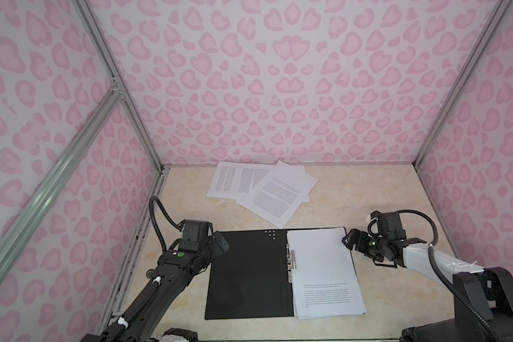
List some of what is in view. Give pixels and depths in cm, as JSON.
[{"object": "aluminium frame diagonal bar", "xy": [114, 94], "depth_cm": 90.6}]
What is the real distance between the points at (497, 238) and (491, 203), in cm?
11.1
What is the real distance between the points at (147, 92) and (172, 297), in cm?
77.3
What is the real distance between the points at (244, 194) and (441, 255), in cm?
74.7
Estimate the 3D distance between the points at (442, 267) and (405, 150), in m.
0.80
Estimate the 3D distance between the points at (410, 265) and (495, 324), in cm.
21.0
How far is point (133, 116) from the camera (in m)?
1.03
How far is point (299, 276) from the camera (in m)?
0.90
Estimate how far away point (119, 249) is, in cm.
98.6
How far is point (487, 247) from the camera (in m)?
0.89
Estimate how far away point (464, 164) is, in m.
0.98
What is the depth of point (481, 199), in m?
0.91
